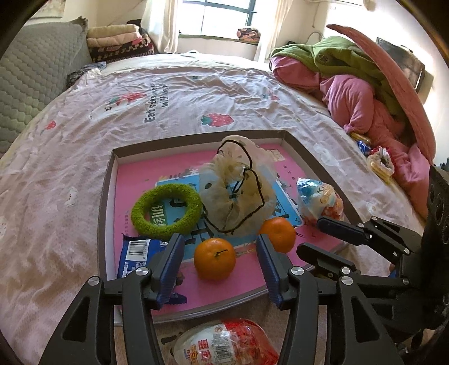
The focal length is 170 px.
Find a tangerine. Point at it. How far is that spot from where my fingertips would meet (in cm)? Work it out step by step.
Where the fingertips would meet: at (221, 237), depth ~ 13.1 cm
Tangerine: at (214, 262), depth ~ 13.7 cm
Forward = object depth - fingertip depth = 13.7 - 13.1 = 0.6 cm
Right of the fingertips ~ -0.6 cm
Down from the fingertips ~ 2.4 cm
Straight-line distance = sqrt(forward**2 + right**2 + down**2) = sqrt(0.6**2 + (-0.6)**2 + 2.4**2) = 2.5 cm
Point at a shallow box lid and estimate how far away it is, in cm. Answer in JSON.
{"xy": [108, 179], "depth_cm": 18.4}
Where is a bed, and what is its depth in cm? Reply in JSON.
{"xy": [84, 140], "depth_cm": 24.9}
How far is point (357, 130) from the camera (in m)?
0.445
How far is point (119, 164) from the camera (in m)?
0.228
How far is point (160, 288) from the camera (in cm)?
6.9
